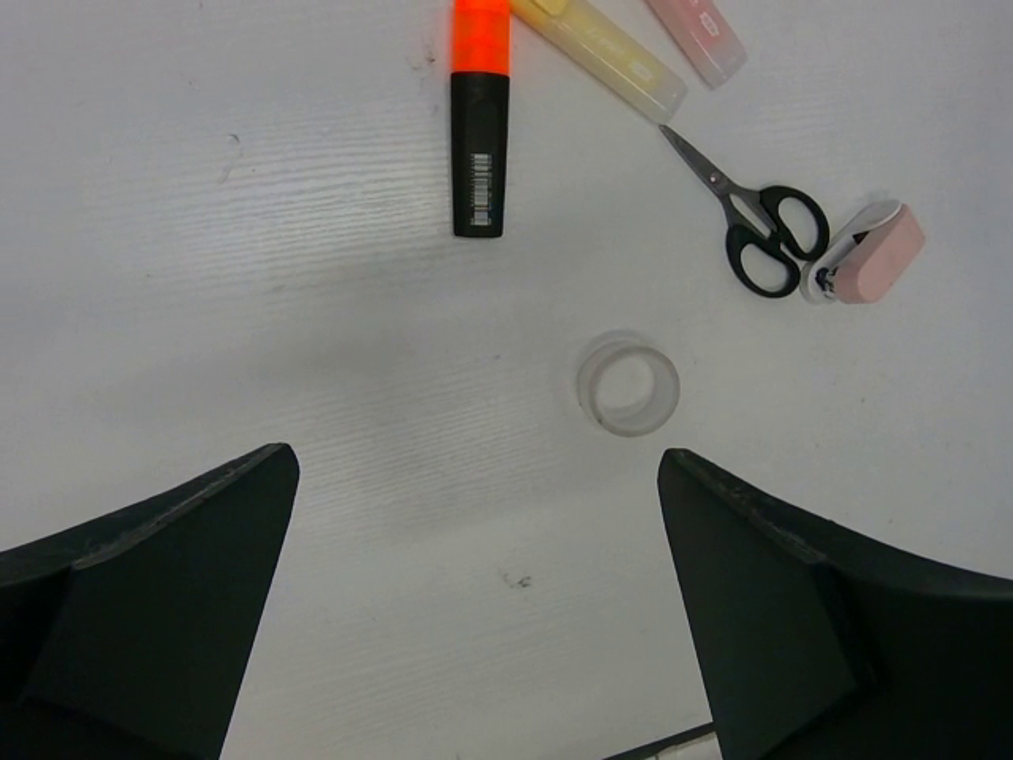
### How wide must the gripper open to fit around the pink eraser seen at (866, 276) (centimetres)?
Approximately 2.7 centimetres

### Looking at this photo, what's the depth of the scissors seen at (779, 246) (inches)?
Approximately 13.3 inches

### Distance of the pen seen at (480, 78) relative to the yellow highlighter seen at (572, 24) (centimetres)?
Approximately 5.2 centimetres

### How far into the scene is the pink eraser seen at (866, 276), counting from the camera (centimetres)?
Approximately 31.3 centimetres

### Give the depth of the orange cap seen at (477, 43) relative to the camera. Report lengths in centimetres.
Approximately 27.4 centimetres

